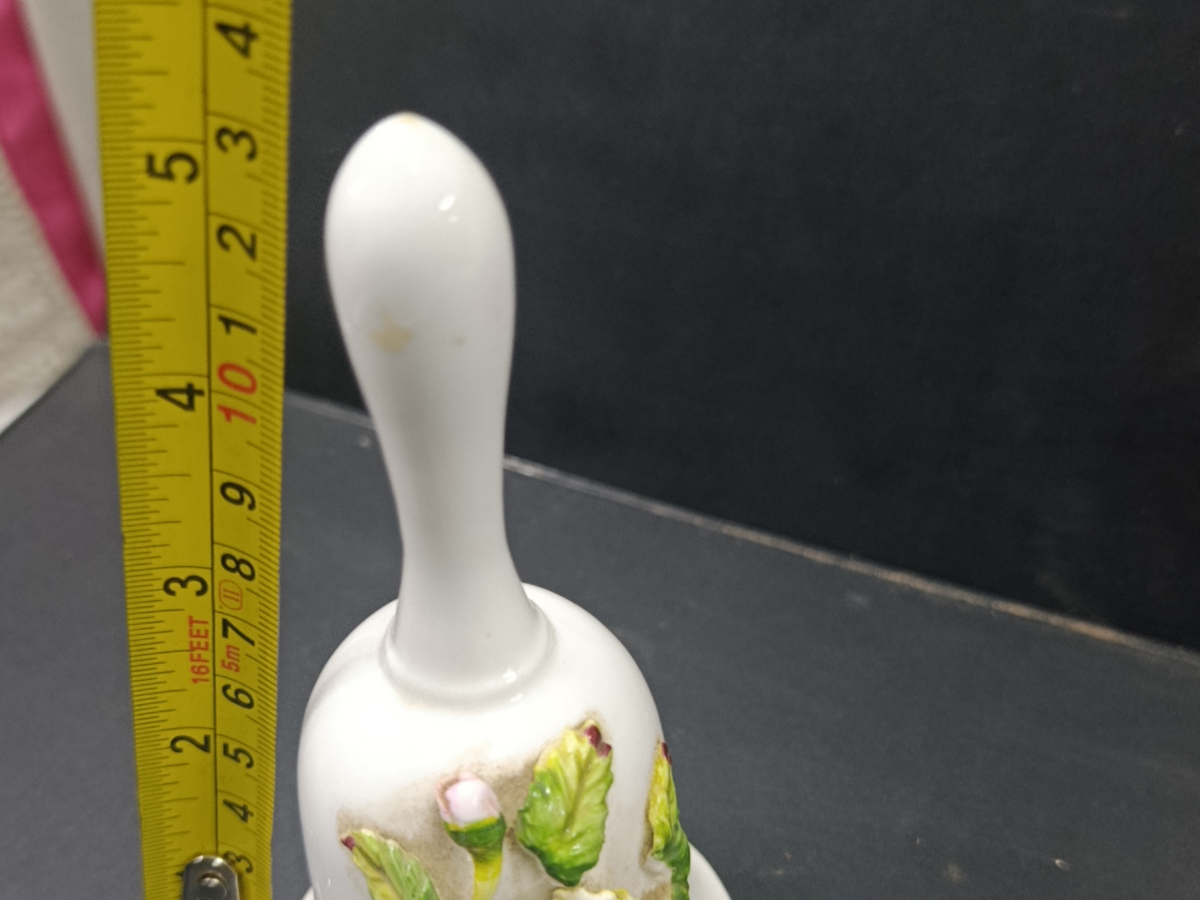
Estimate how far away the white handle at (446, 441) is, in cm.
14.5
